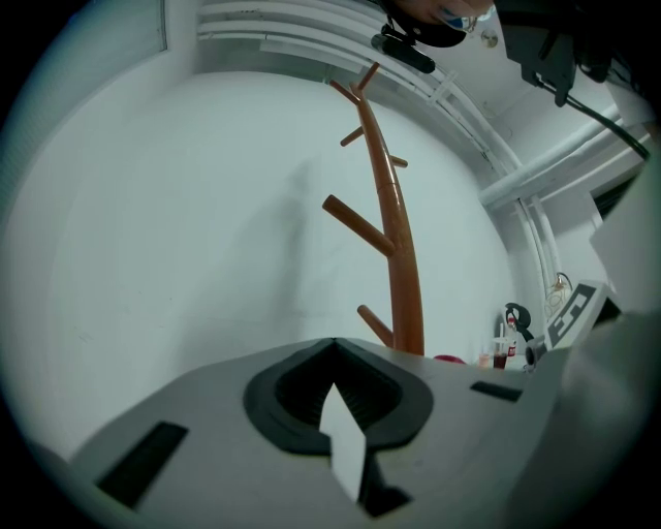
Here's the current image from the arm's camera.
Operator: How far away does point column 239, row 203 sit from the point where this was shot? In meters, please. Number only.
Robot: 0.368
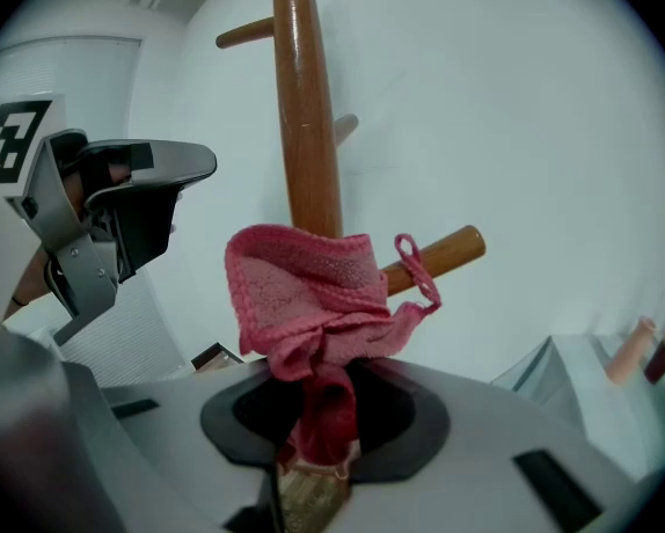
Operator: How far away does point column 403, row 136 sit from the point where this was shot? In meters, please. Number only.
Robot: 0.273
